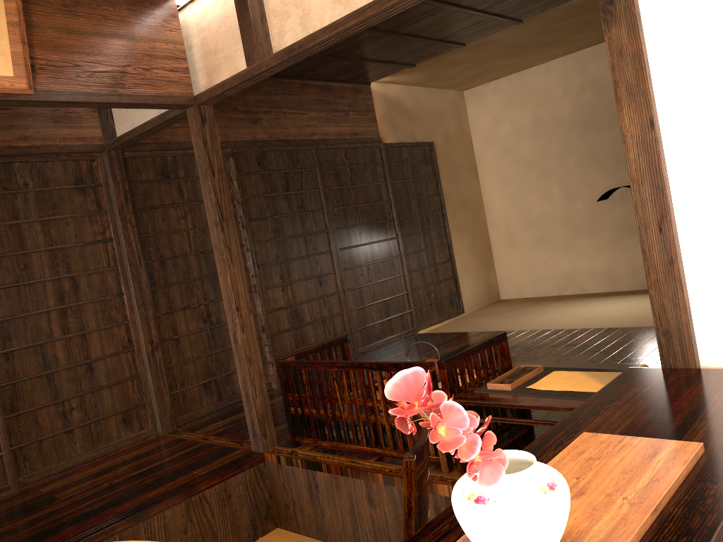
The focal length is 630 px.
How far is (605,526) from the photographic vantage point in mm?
1083

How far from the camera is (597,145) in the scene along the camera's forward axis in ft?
22.2

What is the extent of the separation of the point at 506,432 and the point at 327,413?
3.04 ft

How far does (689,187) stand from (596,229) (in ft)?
17.2

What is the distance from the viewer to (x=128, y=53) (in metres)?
3.25

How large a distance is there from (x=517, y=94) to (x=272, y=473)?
5.40 m

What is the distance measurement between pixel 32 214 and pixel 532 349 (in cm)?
364

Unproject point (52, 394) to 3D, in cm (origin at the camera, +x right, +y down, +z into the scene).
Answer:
(-195, 89, 394)

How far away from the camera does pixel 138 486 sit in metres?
3.39

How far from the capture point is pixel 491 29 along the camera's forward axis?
525 centimetres

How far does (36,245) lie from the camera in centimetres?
397

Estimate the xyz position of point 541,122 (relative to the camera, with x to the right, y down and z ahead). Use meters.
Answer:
(2.06, -1.49, 7.14)

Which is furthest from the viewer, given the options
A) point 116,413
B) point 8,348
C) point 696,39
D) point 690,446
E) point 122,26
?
point 116,413

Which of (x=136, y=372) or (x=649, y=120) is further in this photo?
(x=136, y=372)

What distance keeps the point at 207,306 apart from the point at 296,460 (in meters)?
1.82

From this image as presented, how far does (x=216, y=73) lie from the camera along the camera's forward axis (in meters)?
3.49

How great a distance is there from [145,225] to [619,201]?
15.9 feet

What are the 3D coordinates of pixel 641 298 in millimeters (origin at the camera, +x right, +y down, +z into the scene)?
(2793, 452, 6244)

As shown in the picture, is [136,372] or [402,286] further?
[402,286]

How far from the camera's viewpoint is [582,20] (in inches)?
221

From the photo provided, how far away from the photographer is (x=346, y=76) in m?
5.92

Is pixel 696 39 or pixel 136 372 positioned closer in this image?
pixel 696 39

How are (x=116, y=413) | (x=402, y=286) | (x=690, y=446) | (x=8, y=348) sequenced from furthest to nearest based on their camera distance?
(x=402, y=286), (x=116, y=413), (x=8, y=348), (x=690, y=446)
